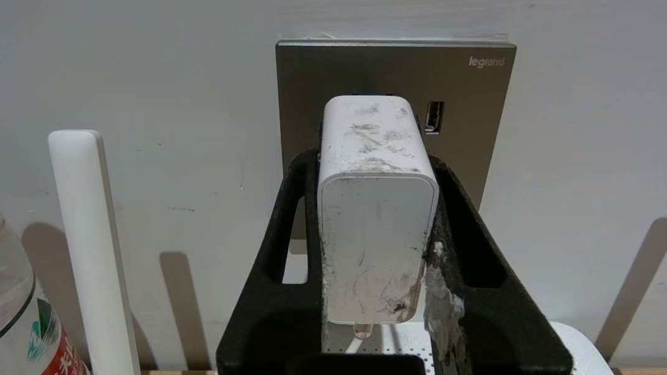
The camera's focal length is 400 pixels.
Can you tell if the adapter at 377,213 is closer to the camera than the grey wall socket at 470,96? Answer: yes
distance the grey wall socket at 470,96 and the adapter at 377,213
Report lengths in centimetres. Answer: Just about 8 cm.
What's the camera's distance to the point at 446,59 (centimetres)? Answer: 15 cm or so.
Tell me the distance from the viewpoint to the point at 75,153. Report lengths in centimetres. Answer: Its depth is about 12 cm.
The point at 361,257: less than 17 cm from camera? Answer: yes
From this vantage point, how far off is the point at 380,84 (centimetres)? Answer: The camera is 15 cm from the point at 380,84.
